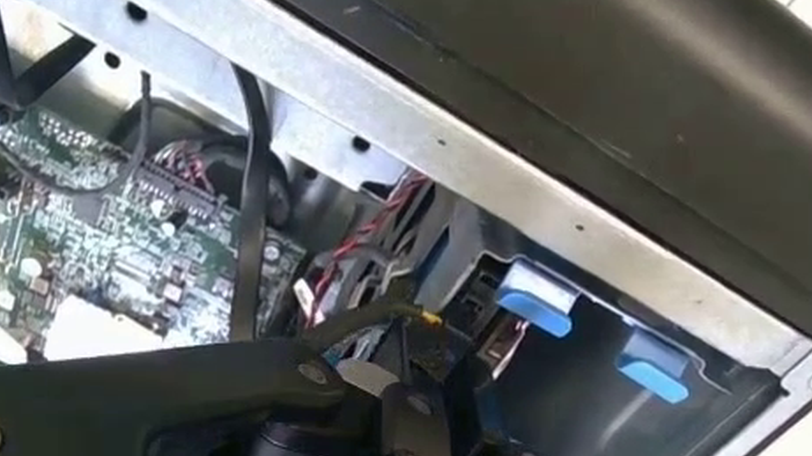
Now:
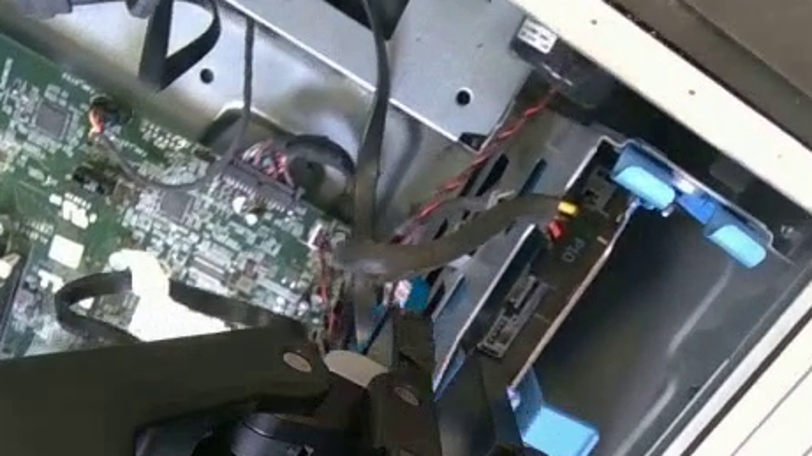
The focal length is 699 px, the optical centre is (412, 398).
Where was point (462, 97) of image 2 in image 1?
[359, 143]
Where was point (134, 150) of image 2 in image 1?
[36, 146]
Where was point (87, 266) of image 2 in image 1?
[1, 268]
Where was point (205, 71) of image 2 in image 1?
[108, 55]
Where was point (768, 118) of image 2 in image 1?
[684, 257]
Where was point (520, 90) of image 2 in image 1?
hidden
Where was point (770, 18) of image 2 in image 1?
[683, 142]
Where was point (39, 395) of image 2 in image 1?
on the gripper
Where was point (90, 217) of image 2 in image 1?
out of view
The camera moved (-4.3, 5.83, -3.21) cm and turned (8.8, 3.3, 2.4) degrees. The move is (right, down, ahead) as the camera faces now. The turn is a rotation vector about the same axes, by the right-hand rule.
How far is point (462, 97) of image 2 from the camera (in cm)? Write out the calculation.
Match in image 1: (359, 143)
Lens distortion: small
With the camera's turn undone = (359, 143) rotated by (-8.8, -3.3, -2.4) degrees = (313, 261)
Shift in y = 261 − 97 = 164 px
Pixels from centre = 261 − 398 = -137 px
Depth = (focal length × move down − pixels from centre × move ahead) ÷ shift = (699 × 5.83 − (-137) × (-3.21)) ÷ 164 = (4075.17 − 439.77) ÷ 164 = 3635.4 ÷ 164 = 22.2 cm
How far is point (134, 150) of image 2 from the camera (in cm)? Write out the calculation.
Match in image 1: (36, 146)
Lens distortion: small
With the camera's turn undone = (36, 146) rotated by (-8.8, -3.3, -2.4) degrees = (-9, 272)
Shift in x = -9 − 134 = -143 px
Pixels from centre = -9 − 412 = -421 px
Depth = (focal length × move right − pixels from centre × move ahead) ÷ shift = (699 × (-4.3) − (-421) × (-3.21)) ÷ (-143) = (-3005.7 − 1351.41) ÷ (-143) = -4357.11 ÷ (-143) = 30.5 cm
